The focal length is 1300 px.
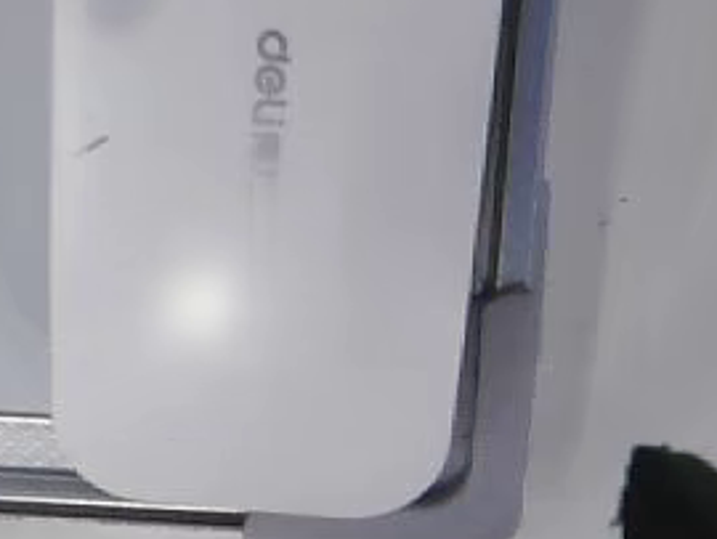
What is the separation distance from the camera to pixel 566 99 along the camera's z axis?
22.3 cm

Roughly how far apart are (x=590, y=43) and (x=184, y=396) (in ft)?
0.294

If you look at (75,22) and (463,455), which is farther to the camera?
(463,455)

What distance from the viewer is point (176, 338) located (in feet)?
0.631

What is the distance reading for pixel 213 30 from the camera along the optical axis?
0.179 m

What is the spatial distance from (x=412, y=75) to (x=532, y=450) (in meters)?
0.090

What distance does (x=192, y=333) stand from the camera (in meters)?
0.192

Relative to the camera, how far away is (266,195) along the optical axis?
0.185 m

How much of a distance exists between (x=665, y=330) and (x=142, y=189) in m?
0.102

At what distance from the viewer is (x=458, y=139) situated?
184 mm

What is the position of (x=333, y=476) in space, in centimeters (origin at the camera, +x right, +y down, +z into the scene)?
(-0.4, 3.2, 20.1)

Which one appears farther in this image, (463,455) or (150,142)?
(463,455)

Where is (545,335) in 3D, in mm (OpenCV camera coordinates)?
(33, 12, 237)

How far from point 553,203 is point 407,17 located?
0.061 meters

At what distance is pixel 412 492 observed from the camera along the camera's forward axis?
0.203 metres

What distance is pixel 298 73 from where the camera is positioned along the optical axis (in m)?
0.181

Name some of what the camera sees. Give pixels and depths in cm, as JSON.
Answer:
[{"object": "eraser", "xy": [285, 75], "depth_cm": 18.1}]
